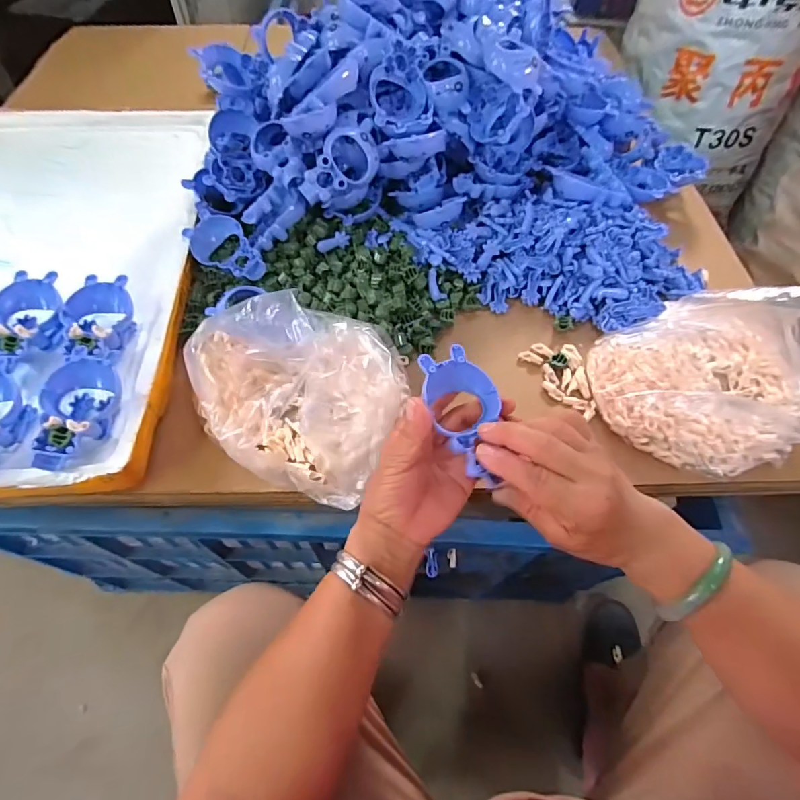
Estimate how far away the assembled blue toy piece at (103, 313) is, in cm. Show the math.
Endpoints: (94, 276), (94, 357)
Real span ≈ 7.6 cm
Span in pixels = 357 - 276 = 81 px
Focal length ≈ 450 px
Distance from the camera = focal length × real span / span in pixels = 450 × 7.6 / 81 = 42.2 cm
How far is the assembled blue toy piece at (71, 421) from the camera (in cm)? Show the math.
Endpoints: (76, 359), (76, 466)
Real span ≈ 8.8 cm
Span in pixels = 466 - 359 = 107 px
Distance from the camera = focal length × real span / span in pixels = 450 × 8.8 / 107 = 37.0 cm
